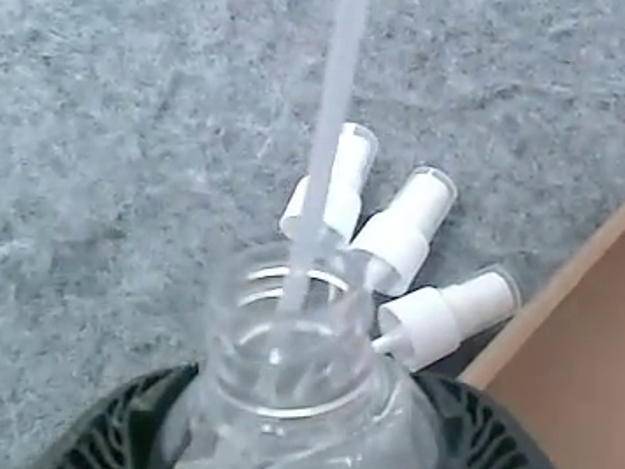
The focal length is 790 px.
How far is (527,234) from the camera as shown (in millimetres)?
279

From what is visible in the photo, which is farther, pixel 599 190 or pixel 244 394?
pixel 599 190

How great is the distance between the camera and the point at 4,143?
0.897 ft

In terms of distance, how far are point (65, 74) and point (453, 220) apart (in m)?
0.147

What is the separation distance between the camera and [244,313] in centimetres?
11.6

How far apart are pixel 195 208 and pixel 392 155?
7.3 centimetres

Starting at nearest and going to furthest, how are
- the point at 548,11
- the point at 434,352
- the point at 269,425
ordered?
the point at 269,425 < the point at 434,352 < the point at 548,11

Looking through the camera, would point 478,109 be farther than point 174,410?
Yes

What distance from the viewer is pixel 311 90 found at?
29.5 centimetres

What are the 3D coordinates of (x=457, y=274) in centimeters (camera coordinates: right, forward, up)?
(4.9, 26.7, -1.4)

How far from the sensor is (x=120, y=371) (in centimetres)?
24.4

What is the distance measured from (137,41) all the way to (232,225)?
0.269ft

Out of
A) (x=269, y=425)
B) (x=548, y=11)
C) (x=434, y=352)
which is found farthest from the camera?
(x=548, y=11)

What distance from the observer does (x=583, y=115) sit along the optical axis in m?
0.302

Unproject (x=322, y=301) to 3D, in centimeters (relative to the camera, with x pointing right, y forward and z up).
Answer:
(0.1, 11.6, -1.0)

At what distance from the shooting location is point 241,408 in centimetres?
11.2

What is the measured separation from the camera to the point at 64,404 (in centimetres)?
23.8

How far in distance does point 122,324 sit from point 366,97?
122 millimetres

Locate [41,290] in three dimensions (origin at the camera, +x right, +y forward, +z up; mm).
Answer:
(-85, 253, -18)

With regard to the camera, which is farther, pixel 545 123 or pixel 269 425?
pixel 545 123

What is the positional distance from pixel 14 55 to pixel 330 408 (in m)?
0.226

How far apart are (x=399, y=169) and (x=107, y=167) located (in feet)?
0.333

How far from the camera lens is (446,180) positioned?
0.269 metres
